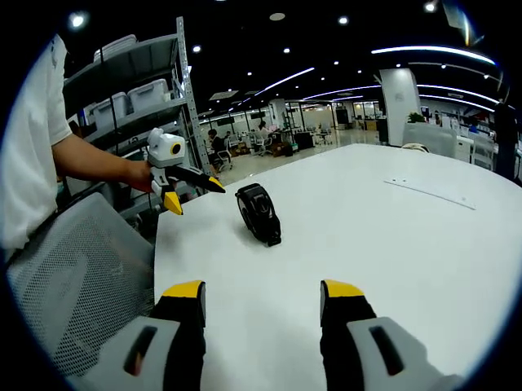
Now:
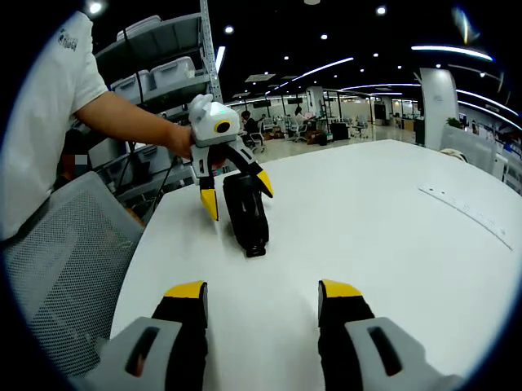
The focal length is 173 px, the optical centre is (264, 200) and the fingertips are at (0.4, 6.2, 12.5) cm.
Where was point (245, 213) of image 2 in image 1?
[263, 213]
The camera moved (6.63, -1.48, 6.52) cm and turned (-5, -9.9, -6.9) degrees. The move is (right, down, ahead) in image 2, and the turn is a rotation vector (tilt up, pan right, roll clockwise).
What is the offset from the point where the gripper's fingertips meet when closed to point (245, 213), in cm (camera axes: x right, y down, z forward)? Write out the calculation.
In image 1: (263, 213)
Lens distortion: small
With the camera's turn undone = (263, 213) rotated by (5, 9.9, 6.9) degrees = (292, 200)
Disparity in x = 292 - 245 = 47 px
Pixels from centre = 292 - 264 = 28 px
Depth = (focal length * move right - pixels from centre * move ahead) / disparity = (173 * 6.63 - 28 * 6.52) / 47 = (1146.99 - 182.56) / 47 = 964.43 / 47 = 20.5 cm
Right of the camera = (x - centre x) * depth / focal length = (245 - 264) * 20.5 / 173 = -2.3 cm
Down from the camera = (y - centre y) * depth / focal length = (213 - 200) * 20.5 / 173 = 1.5 cm
Offset = (right, down, depth) - fingertips = (-2.3, 1.5, 20.5) - (0.4, 6.2, 12.5) = (-2.7, -4.7, 8.0) cm
Between the fingers? no
